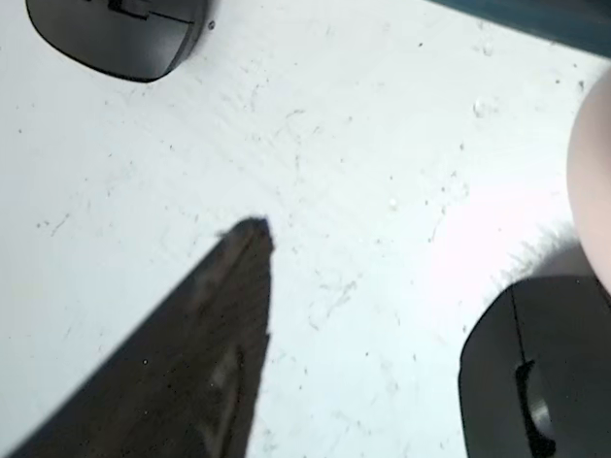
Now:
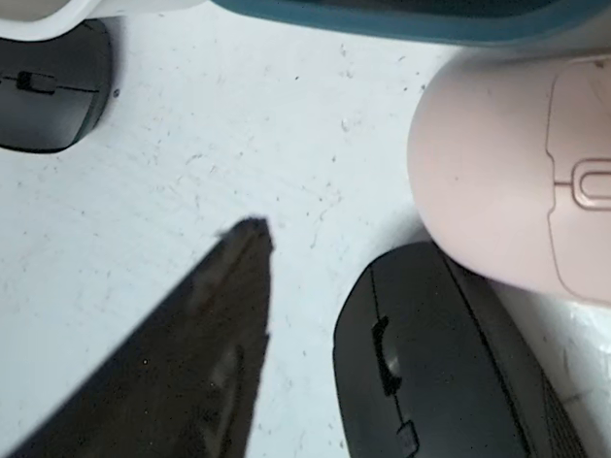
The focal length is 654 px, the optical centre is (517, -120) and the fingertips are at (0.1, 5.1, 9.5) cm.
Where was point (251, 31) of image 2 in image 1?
out of view
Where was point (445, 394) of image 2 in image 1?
out of view
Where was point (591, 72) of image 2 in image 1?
out of view
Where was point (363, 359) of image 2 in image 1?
[502, 405]
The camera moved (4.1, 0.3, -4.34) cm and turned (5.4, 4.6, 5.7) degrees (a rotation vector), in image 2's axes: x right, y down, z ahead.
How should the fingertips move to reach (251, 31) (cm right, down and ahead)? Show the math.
In image 1: out of view, so can't triangulate
Depth by eye: about 25.7 cm
Right of the camera: about -10.5 cm
Down from the camera: about 5.6 cm
Offset = (right, down, depth) - fingertips = (-10.5, 5.6, 25.7) - (0.1, 5.1, 9.5) = (-10.6, 0.5, 16.2) cm
Would closing now pinch that exact spot? no
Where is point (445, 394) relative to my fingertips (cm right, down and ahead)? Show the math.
In image 1: out of view, so can't triangulate
Depth by eye: about 17.0 cm
Right of the camera: about -1.9 cm
Down from the camera: about 12.5 cm
Offset = (right, down, depth) - fingertips = (-1.9, 12.5, 17.0) - (0.1, 5.1, 9.5) = (-2.0, 7.4, 7.5) cm
Would closing now pinch that exact spot? no
